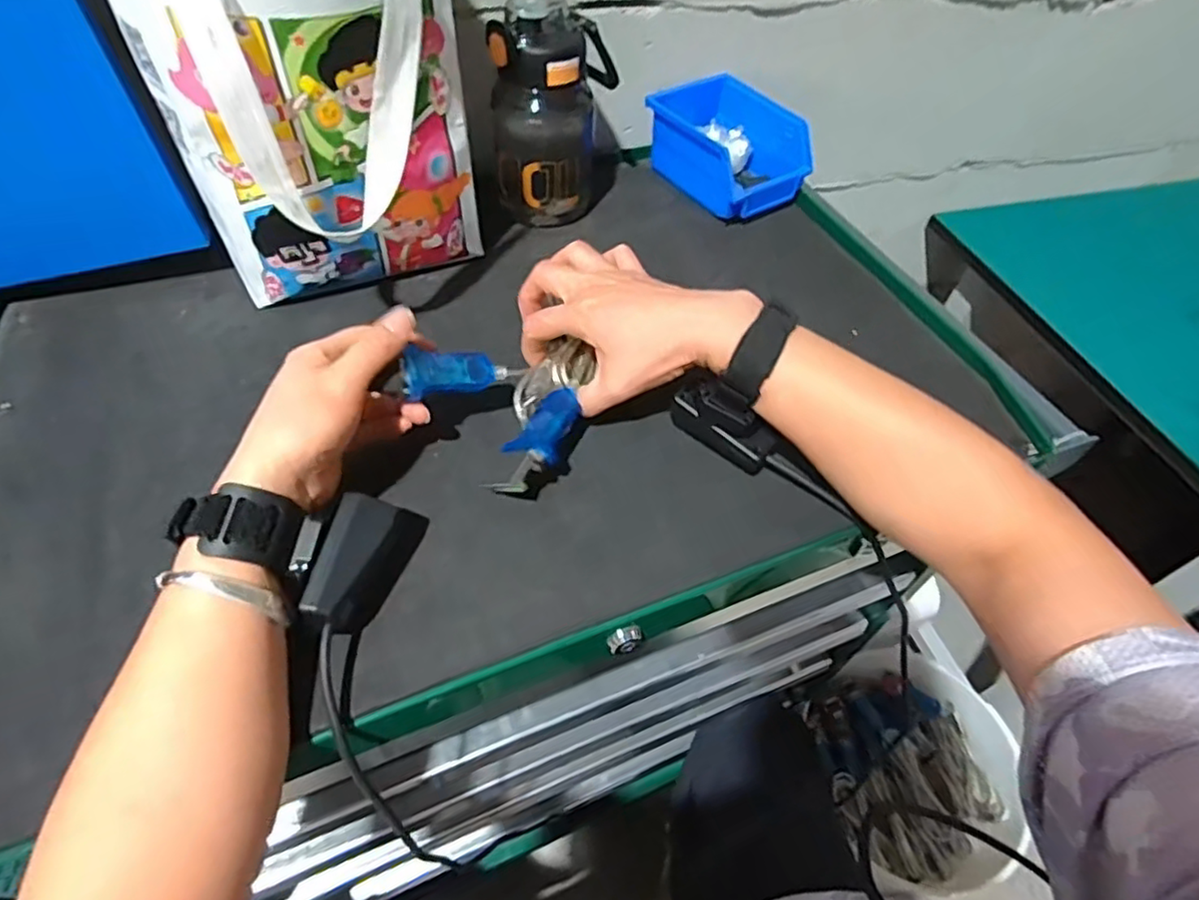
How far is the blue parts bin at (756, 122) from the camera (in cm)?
64.0
